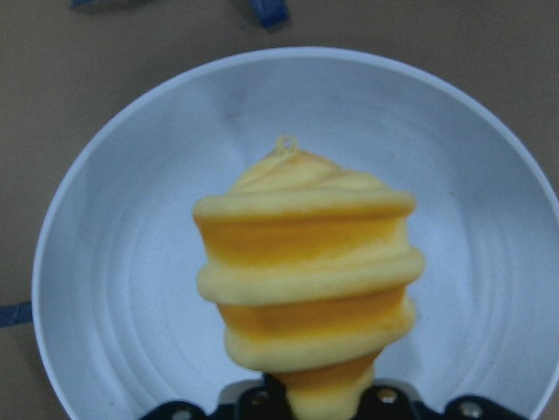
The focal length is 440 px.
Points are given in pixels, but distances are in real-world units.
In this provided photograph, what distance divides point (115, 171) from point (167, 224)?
31 mm

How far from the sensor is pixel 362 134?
168mm

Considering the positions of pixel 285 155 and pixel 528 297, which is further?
pixel 528 297

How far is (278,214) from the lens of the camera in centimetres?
10.4

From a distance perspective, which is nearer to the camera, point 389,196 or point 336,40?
point 389,196

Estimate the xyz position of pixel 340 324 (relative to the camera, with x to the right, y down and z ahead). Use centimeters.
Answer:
(1.5, 2.8, 10.8)

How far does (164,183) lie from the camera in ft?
0.559

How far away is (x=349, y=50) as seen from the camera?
0.162m

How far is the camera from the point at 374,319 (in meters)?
0.111

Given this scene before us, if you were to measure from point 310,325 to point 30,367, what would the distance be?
16.3cm

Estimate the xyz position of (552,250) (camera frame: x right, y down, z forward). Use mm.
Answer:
(106, 16, 170)

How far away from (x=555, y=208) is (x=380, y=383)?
0.102 metres

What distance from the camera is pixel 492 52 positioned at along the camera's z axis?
161 mm

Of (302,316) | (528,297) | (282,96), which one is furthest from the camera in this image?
(528,297)

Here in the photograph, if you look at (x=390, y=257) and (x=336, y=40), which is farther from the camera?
(x=336, y=40)

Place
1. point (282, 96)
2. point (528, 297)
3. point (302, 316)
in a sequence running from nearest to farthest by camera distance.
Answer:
point (302, 316) → point (282, 96) → point (528, 297)

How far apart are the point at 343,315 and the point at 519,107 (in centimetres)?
11.5

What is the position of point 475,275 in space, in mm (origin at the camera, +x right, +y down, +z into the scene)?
(82, 27, 184)

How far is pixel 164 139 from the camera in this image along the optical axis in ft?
0.518

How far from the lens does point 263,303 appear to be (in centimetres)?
10.4

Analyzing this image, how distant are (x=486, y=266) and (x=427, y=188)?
42 mm

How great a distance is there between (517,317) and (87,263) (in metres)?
0.174

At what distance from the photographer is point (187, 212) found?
0.176 metres
